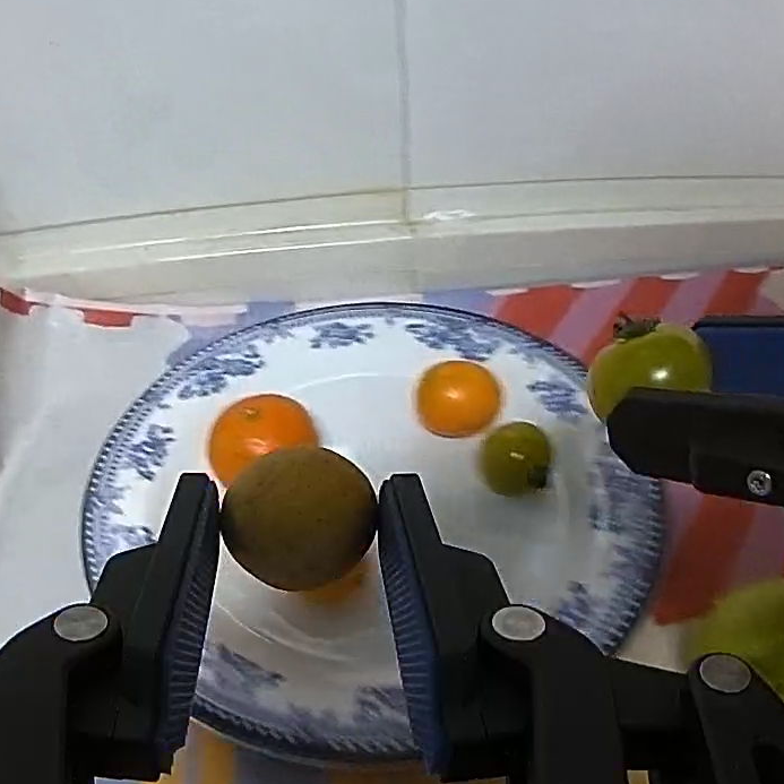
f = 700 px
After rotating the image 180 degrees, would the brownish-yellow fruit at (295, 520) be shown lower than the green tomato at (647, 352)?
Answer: no
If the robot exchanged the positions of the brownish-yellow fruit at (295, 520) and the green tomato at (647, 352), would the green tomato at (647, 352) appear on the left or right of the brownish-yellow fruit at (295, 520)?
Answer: left
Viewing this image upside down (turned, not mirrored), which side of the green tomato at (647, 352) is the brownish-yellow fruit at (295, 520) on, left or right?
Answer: right
